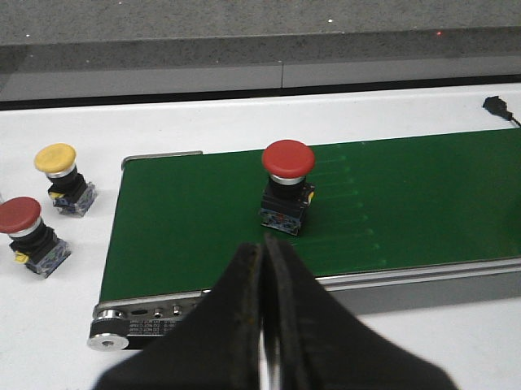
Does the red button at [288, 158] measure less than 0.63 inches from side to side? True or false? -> false
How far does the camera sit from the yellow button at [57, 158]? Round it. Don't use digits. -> fifteen inches
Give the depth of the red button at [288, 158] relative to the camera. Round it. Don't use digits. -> twelve inches
